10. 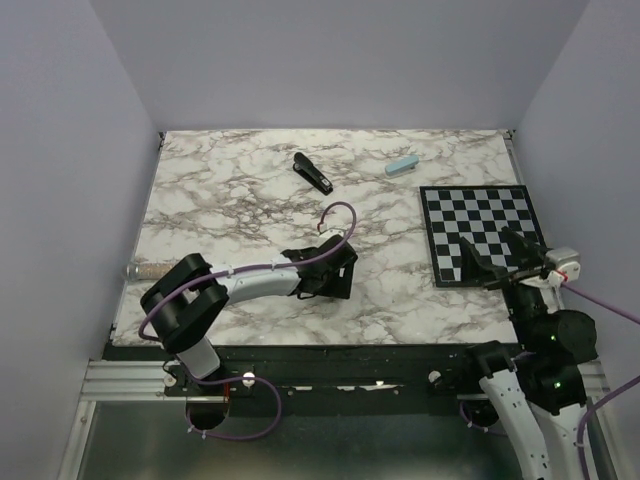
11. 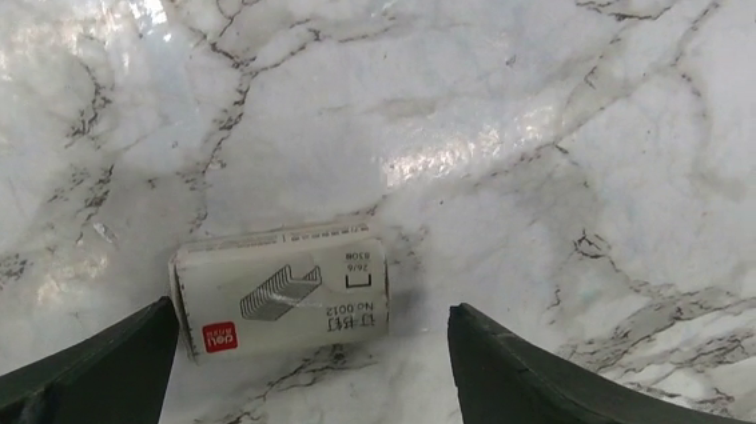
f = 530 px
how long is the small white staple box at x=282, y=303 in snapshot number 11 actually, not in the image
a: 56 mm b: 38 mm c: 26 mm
a: 56 mm
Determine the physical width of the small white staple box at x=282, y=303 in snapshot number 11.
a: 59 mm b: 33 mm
b: 33 mm
